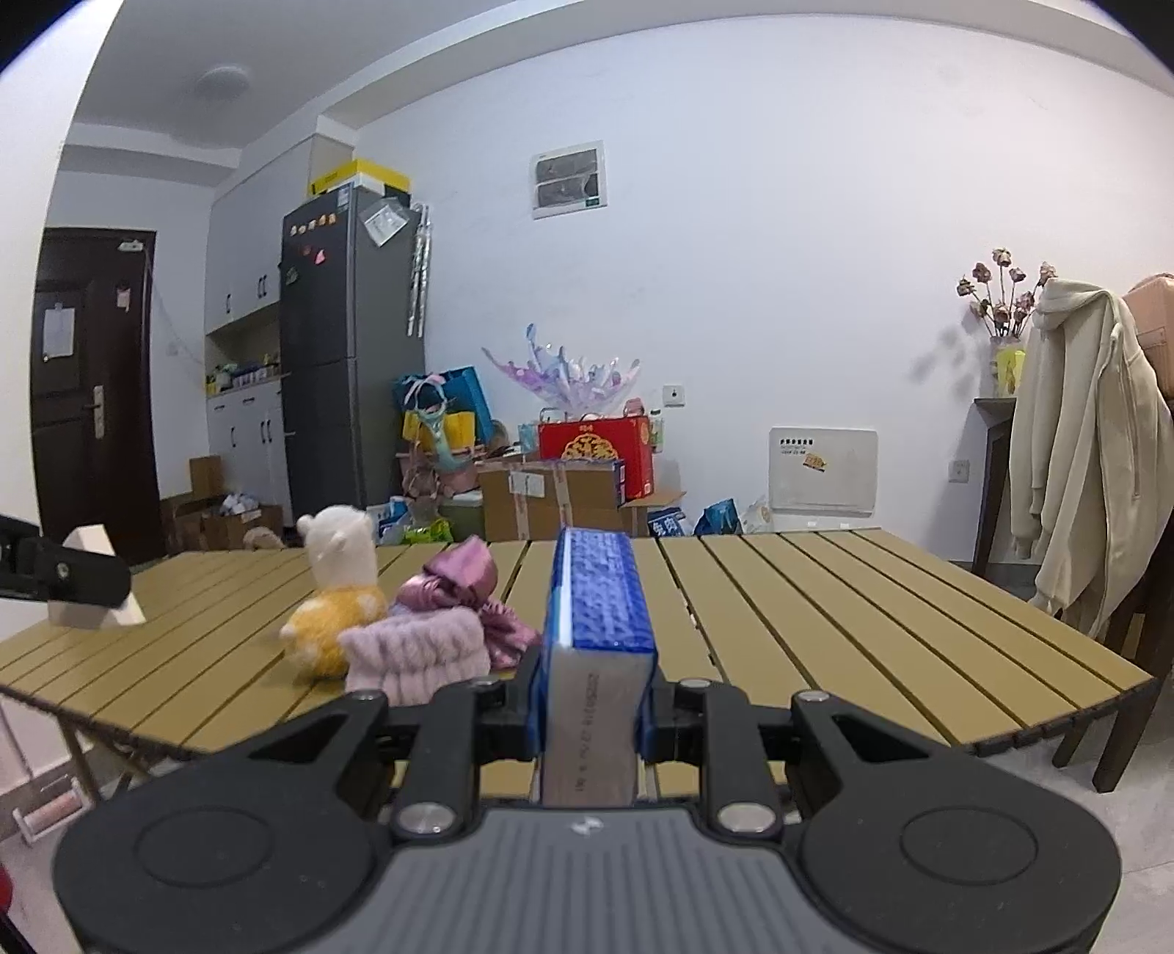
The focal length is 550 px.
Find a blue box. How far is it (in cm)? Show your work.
Location: (598, 631)
Opposite edges: (541, 663), (650, 677)
Apparent size = √((650 − 541)² + (677 − 663)²) = 110 px
Actual size ≈ 2.1 cm
Distance from the camera = focal length × actual size / apparent size = 550 × 2.1 / 110 = 10.5 cm
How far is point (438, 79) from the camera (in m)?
2.180
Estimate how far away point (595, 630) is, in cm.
10.9
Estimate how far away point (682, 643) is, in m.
0.433
